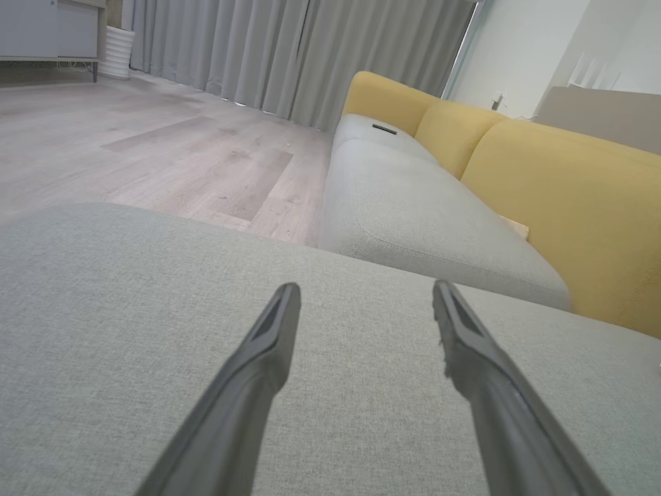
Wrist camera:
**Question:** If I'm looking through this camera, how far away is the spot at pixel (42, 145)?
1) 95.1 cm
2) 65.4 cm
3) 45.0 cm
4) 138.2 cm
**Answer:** 4

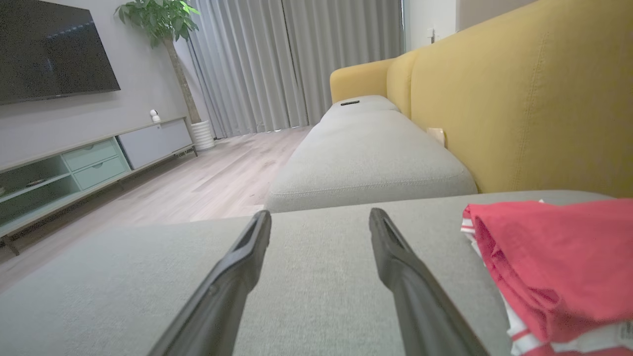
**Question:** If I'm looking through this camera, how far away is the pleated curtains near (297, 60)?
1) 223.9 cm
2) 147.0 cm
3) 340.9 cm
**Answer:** 3

